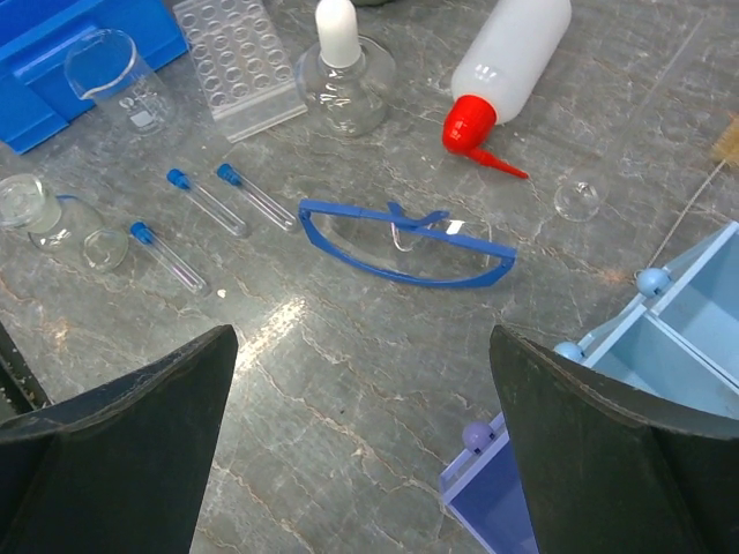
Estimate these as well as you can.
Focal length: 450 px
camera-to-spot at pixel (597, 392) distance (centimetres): 9.0
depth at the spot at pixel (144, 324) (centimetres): 35.0
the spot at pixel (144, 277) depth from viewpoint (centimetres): 36.2
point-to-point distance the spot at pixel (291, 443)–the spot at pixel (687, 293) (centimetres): 29.4
